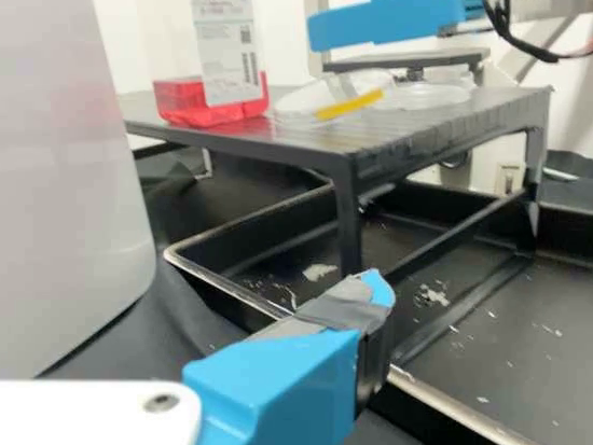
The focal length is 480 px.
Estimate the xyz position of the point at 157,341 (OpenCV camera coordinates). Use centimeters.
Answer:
(-9.8, 8.4, 34.4)

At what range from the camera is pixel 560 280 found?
0.385m

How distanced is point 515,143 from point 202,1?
376 mm

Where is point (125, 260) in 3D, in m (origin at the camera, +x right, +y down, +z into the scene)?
(-0.138, 0.031, 0.394)

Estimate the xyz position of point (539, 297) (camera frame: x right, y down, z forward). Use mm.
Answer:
(185, 58, 366)

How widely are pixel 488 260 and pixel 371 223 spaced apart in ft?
0.463

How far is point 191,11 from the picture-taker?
0.327 m

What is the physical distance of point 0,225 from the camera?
0.315m

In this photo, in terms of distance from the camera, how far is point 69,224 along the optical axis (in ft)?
1.139

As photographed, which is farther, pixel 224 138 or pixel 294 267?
pixel 294 267

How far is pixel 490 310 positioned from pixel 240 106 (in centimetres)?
24.1

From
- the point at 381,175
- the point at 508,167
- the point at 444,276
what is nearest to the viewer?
the point at 381,175

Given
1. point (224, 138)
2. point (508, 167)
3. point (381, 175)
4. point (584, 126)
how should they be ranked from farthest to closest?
point (584, 126) > point (508, 167) > point (224, 138) > point (381, 175)

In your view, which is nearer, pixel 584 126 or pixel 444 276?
pixel 444 276

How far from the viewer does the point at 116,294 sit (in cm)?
38.8

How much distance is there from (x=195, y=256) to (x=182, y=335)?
0.355 ft

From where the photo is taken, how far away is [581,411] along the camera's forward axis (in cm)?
26.2

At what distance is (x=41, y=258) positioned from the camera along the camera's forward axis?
333 mm

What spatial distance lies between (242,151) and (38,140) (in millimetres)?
135

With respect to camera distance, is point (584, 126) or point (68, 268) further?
point (584, 126)

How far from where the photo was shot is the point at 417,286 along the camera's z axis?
1.312 ft

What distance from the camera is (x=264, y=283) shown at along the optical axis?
0.430 m

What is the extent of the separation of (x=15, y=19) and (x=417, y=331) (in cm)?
33.0
